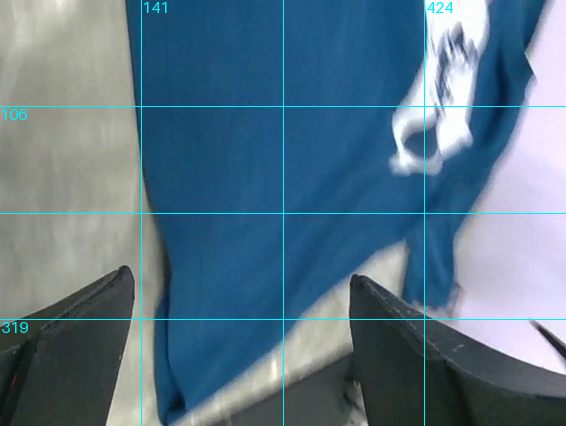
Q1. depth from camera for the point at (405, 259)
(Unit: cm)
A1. 55.0 centimetres

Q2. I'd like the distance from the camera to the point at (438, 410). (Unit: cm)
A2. 7.6 centimetres

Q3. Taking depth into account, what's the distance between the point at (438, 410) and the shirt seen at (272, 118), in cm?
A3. 21.3 centimetres

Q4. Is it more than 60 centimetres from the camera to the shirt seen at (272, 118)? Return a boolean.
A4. false

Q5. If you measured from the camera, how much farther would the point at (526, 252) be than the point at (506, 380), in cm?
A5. 68.8 centimetres

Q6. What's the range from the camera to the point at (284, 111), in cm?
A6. 27.4 centimetres

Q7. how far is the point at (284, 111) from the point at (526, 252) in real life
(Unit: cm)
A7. 63.3 centimetres

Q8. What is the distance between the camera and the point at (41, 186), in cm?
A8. 18.8 centimetres

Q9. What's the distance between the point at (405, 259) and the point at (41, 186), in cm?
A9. 44.2 centimetres

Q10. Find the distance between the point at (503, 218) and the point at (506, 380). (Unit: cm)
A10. 77.5 centimetres

